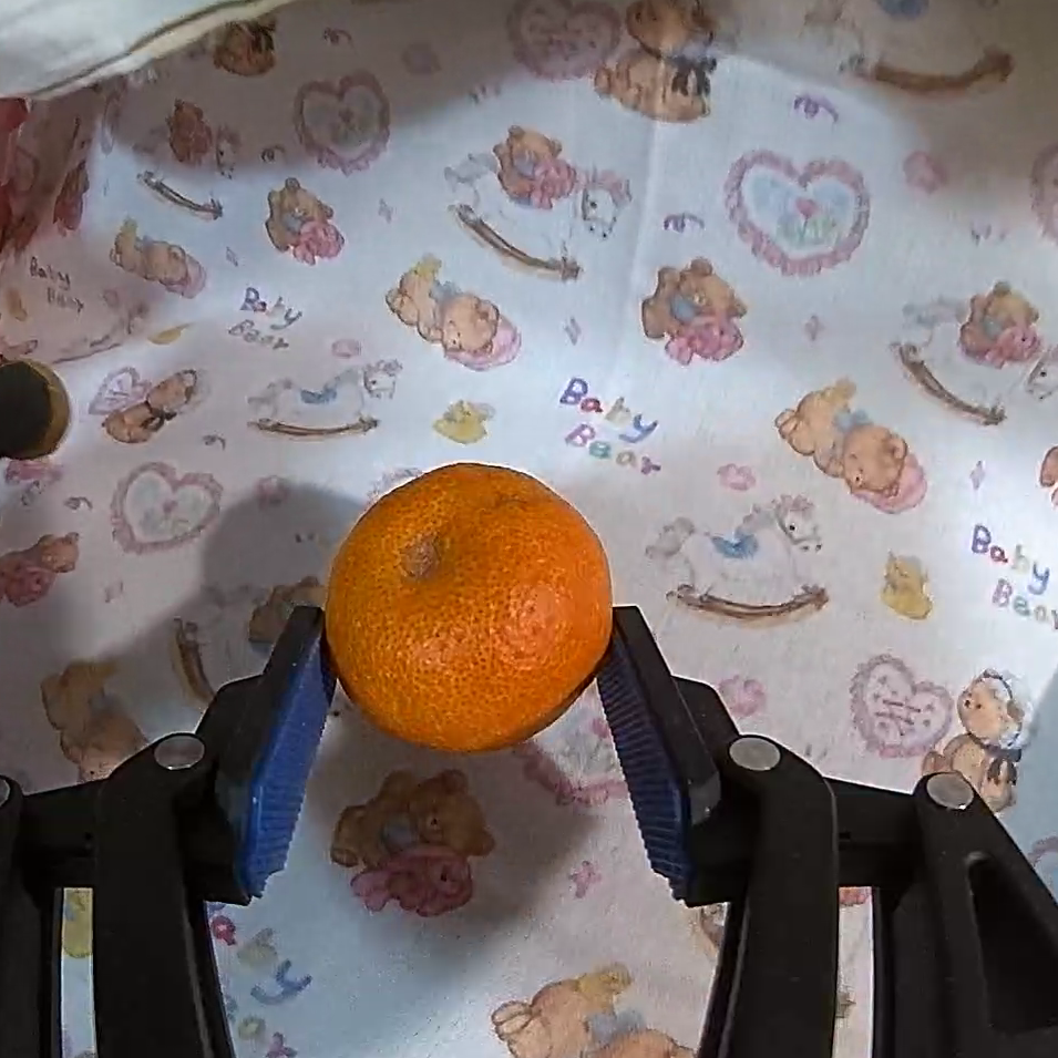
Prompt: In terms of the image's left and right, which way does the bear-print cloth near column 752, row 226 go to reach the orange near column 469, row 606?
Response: left

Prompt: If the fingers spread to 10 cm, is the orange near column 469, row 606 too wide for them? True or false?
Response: false

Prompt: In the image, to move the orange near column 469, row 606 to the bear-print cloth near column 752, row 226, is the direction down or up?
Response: up

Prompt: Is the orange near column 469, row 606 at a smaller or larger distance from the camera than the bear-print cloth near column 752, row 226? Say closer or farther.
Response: closer

